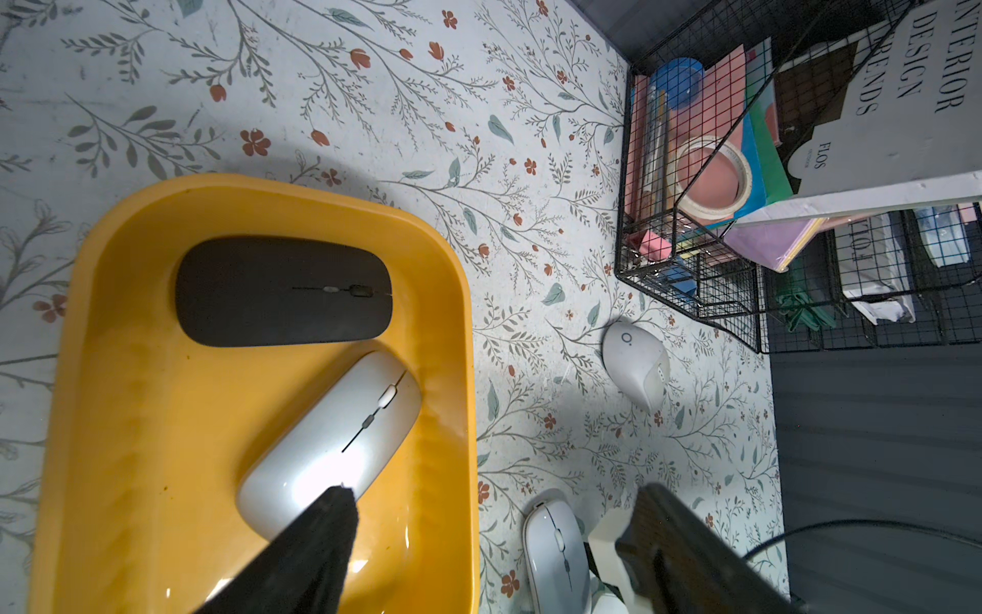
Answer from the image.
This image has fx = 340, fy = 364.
> With two side-by-side cameras at this spot, which would have the smaller pixel offset between views: the black mouse near (264, 290) or the white mouse near (550, 535)?
The white mouse.
> From the camera's view, which side of the white mouse near (550, 535) should you push, right or left, to slide it toward the black mouse near (264, 290)?
Right.
> If you scanned the image starting at its left edge, which would you reach last, the white mouse near (550, 535) or the black mouse near (264, 290)?
The white mouse.
